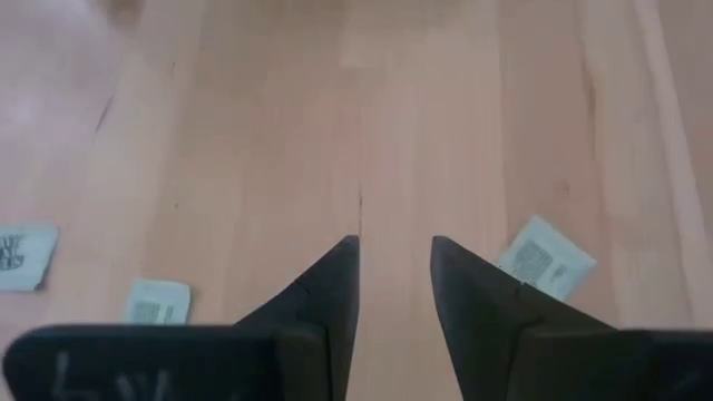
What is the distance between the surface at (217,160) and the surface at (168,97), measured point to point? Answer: 5.8 centimeters
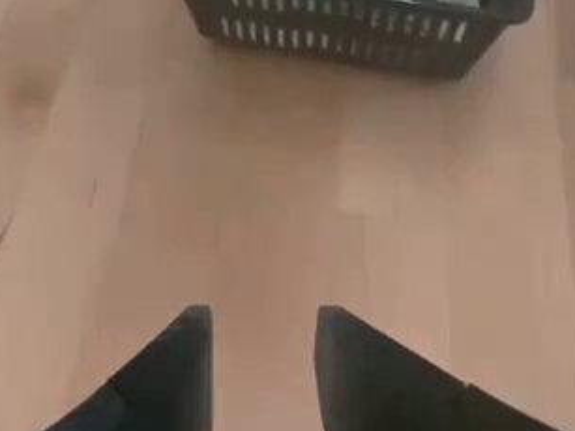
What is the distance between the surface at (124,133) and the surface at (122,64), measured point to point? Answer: 4.5 centimeters
